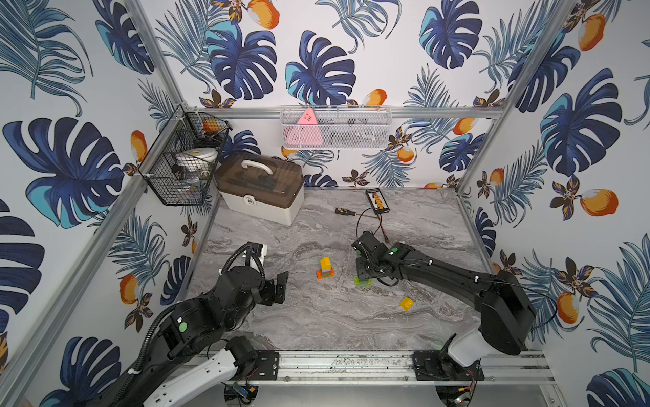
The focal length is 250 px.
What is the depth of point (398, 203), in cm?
118.1
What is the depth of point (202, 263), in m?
0.985
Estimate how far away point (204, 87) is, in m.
0.886
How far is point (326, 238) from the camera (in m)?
1.053
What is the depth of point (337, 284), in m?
0.927
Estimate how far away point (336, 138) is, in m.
0.984
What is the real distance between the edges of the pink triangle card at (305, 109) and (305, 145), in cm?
12.5
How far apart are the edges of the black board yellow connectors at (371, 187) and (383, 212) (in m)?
0.144
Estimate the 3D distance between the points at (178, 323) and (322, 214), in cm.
76.7
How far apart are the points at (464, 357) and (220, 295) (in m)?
0.584
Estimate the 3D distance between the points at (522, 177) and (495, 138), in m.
0.227
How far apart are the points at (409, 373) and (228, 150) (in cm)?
106.7
